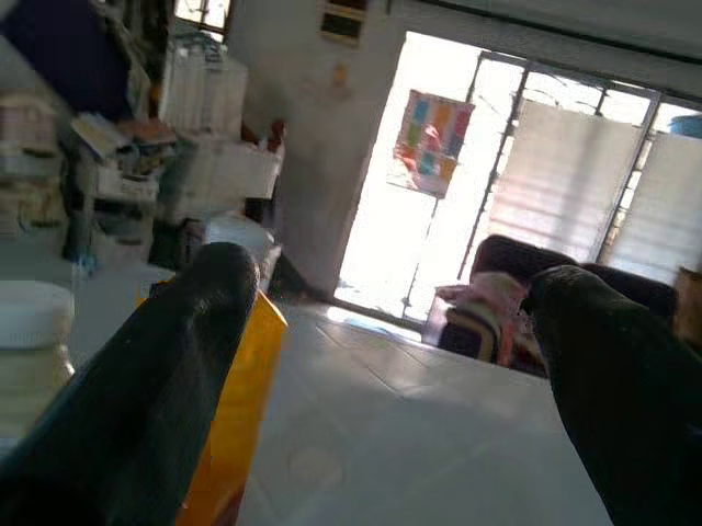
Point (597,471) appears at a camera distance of 7.7 centimetres.
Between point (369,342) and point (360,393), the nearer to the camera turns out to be point (360,393).
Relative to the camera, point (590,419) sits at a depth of 7.7 centimetres.
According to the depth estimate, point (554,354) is 9.0 centimetres from the camera.
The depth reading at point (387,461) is 38.8 centimetres.
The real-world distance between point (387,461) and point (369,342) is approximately 27.7 centimetres.
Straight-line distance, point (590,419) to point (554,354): 1.6 centimetres.
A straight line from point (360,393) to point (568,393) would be 43.2 centimetres long.
